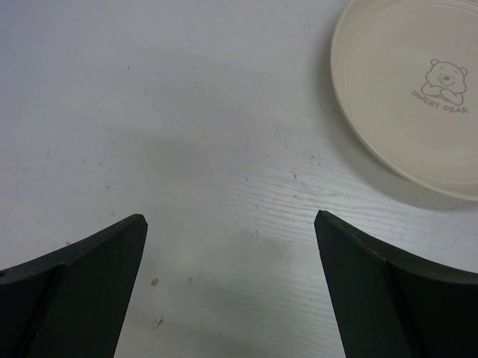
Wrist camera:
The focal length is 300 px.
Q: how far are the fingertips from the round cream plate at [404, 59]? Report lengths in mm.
209mm.
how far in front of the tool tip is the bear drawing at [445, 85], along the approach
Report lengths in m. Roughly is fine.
0.13m.
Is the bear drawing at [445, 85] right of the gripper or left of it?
Right.
